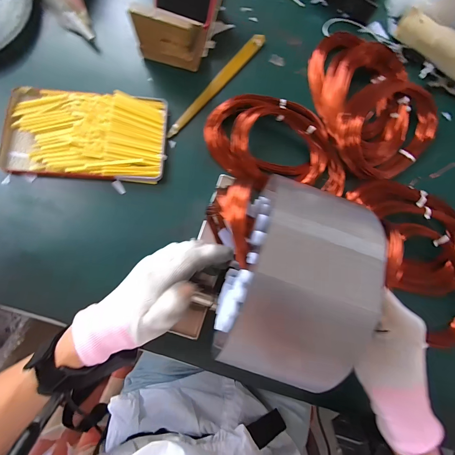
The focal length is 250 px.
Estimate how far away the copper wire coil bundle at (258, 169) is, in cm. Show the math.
Endpoints: (203, 136), (335, 150)
Actual size ≈ 18.1 cm
Apparent size = √((335 - 203)² + (150 - 136)²) = 133 px
Distance from the camera = focal length · actual size / apparent size = 250 · 18.1 / 133 = 34.0 cm
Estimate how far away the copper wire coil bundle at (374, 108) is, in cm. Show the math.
Endpoints: (335, 32), (407, 168)
Actual size ≈ 22.1 cm
Apparent size = √((407 - 335)² + (168 - 32)²) = 154 px
Distance from the camera = focal length · actual size / apparent size = 250 · 22.1 / 154 = 35.9 cm
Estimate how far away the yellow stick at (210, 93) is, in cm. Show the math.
Endpoints: (263, 34), (167, 138)
Actual size ≈ 20.6 cm
Apparent size = √((263 - 167)² + (138 - 34)²) = 142 px
Distance from the camera = focal length · actual size / apparent size = 250 · 20.6 / 142 = 36.3 cm
